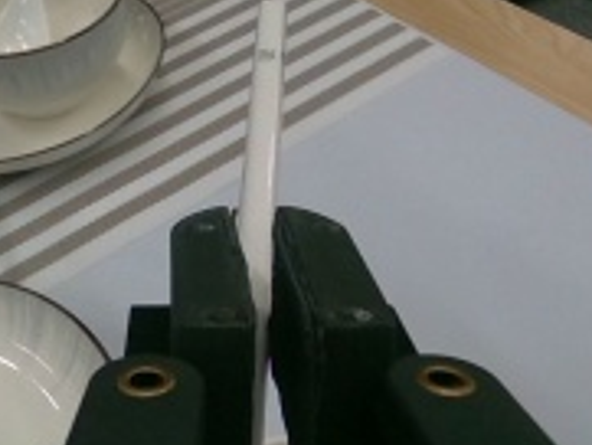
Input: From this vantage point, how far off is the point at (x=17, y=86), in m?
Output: 0.354 m
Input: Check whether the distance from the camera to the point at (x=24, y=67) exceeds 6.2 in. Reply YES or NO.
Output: YES
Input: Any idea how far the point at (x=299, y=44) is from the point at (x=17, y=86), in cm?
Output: 18.6 cm
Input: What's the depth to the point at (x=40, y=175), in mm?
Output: 388 mm
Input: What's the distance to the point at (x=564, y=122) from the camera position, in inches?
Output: 16.1 in
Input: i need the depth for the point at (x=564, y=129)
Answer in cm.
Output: 40.4 cm
